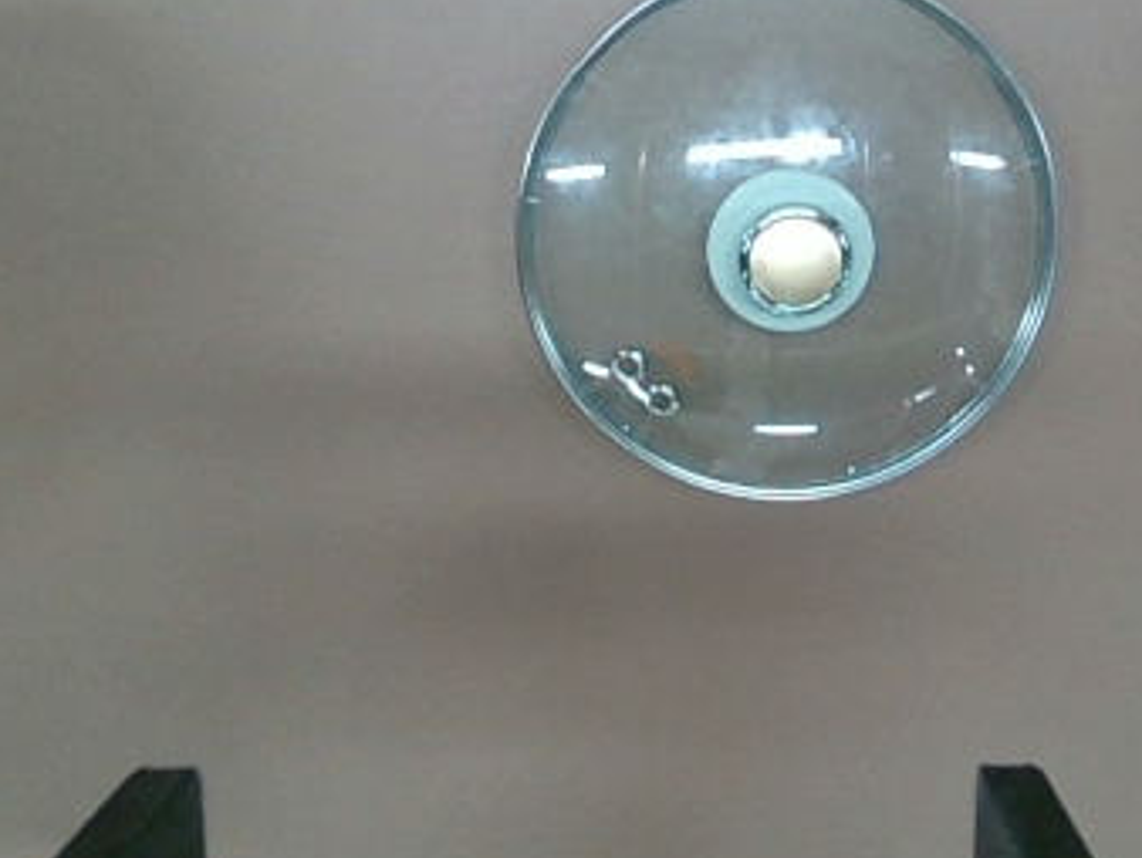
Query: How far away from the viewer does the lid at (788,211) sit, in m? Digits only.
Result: 0.564
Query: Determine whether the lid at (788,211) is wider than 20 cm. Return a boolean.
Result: True
